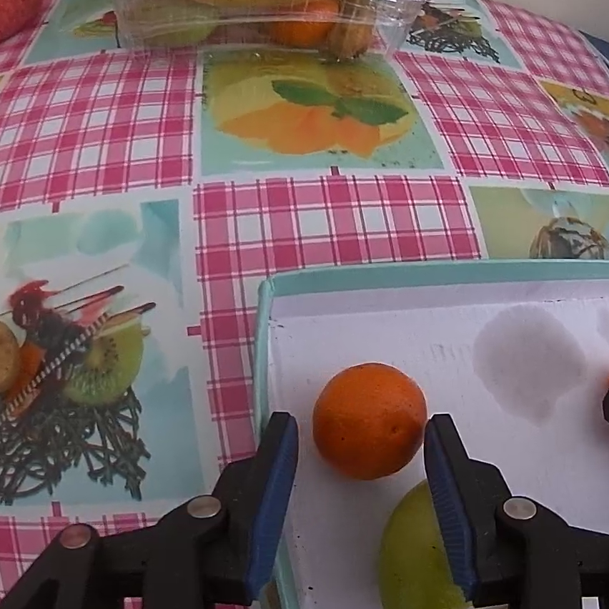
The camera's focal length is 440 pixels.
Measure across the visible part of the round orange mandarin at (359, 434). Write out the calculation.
Real size ≈ 3.5 cm
Edges: (335, 470), (403, 372)
Apparent size = √((403 - 335)² + (470 - 372)²) = 119 px
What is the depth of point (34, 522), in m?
0.108
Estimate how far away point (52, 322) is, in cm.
13.6
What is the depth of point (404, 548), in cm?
11.0
